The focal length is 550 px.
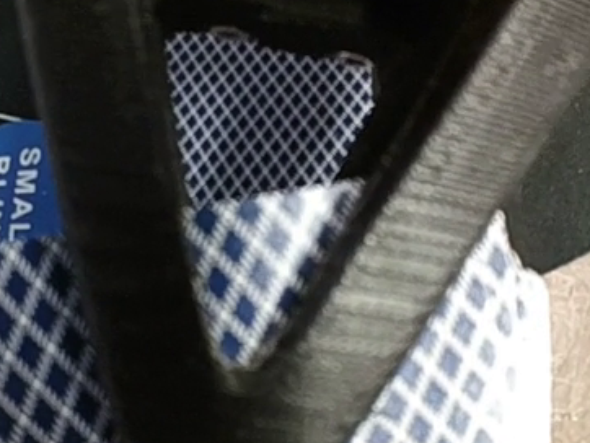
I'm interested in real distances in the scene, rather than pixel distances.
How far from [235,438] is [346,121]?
0.096 m

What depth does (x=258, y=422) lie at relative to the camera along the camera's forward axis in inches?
1.77

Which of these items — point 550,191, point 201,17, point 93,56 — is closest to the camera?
point 93,56

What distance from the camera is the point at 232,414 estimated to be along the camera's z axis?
45mm

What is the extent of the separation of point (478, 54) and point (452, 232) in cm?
1.5

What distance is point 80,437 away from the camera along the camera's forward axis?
45mm

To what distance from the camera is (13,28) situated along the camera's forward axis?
149 millimetres

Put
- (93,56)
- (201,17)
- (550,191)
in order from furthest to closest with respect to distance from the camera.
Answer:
1. (550,191)
2. (201,17)
3. (93,56)

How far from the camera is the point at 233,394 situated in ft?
0.146

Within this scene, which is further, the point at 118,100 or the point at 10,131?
the point at 10,131

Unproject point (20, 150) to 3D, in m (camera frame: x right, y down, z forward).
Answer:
(-0.073, -0.020, 0.133)

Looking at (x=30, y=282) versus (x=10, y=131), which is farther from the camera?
(x=10, y=131)

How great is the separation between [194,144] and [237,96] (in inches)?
0.58

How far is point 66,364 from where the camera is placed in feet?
0.148

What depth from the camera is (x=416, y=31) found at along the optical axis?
69 mm

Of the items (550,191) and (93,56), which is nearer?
(93,56)

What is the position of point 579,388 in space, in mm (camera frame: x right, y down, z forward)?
(68, 39, 115)

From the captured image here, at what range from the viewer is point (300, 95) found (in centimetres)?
12.4

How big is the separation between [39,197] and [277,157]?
62 millimetres

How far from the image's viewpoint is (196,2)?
0.228 ft

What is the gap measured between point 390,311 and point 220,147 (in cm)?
8.4

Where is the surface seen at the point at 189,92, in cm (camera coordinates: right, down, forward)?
(-2.5, -3.1, 12.6)
